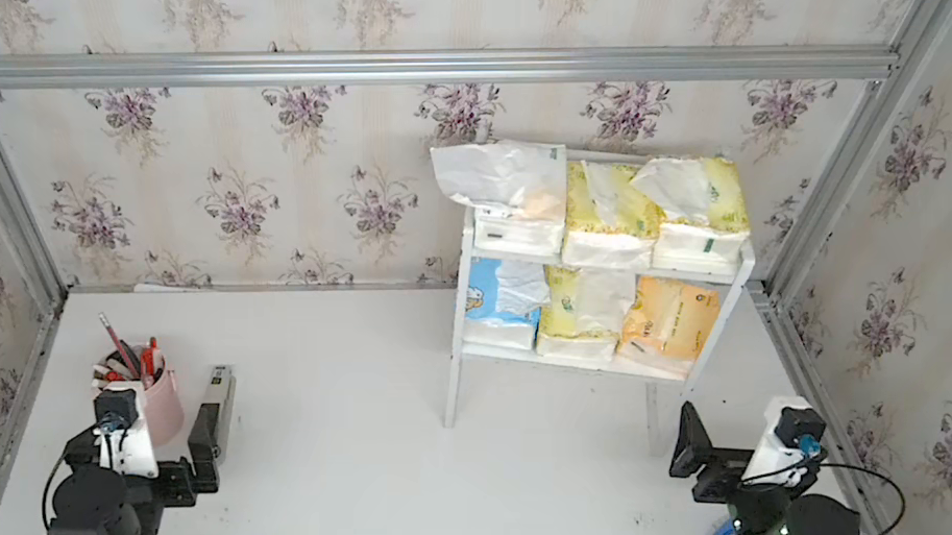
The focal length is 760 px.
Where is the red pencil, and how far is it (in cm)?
(123, 345), 99.2 cm
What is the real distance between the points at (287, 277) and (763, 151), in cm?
74.0
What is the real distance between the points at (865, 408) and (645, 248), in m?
0.552
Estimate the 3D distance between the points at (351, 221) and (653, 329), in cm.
49.1
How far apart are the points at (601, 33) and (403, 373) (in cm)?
52.2
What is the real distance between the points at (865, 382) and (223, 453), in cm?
90.7
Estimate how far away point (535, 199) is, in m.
0.783
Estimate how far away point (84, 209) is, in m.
1.141
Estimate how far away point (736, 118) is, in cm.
105.8
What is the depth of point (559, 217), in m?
0.766
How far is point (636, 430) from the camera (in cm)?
105.2
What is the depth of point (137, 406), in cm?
69.1
